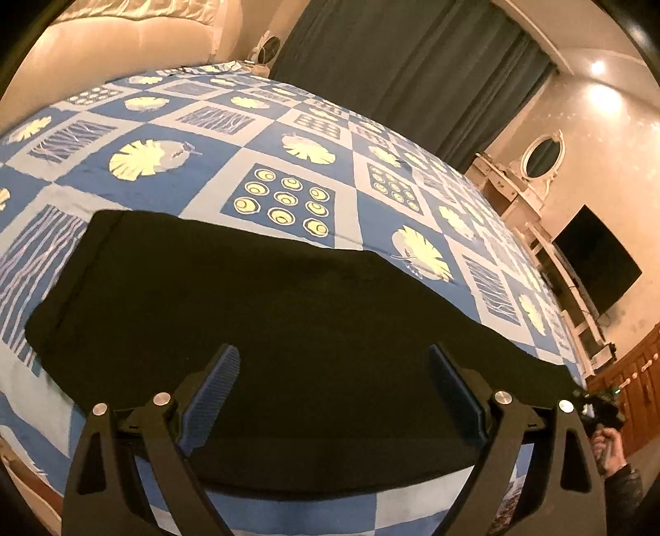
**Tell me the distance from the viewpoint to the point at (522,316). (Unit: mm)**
475 mm.

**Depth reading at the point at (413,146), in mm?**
1311 mm.

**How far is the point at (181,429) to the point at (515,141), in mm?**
3933 mm.

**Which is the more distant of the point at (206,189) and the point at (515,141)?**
The point at (515,141).

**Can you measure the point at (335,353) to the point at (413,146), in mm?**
1483 mm.

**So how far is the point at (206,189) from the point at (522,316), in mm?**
685 mm.

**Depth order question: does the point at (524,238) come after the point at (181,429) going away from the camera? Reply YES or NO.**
YES.

